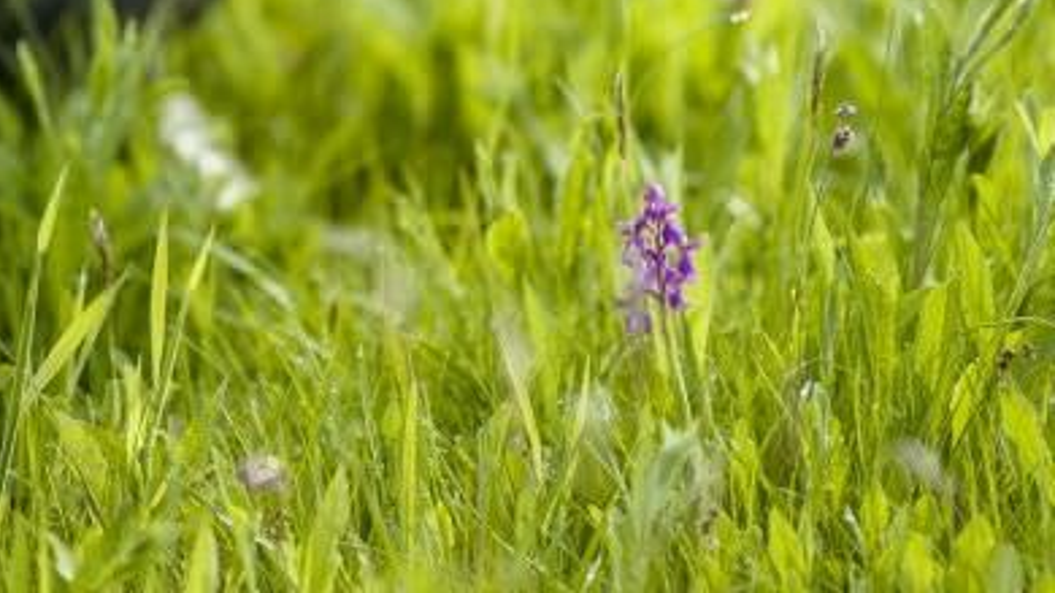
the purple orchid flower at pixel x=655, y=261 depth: 1.79 meters
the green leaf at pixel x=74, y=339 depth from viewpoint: 1.79 meters
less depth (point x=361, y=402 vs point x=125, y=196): point x=361, y=402
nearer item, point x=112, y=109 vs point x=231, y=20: point x=112, y=109
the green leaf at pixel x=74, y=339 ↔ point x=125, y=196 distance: 0.31 meters
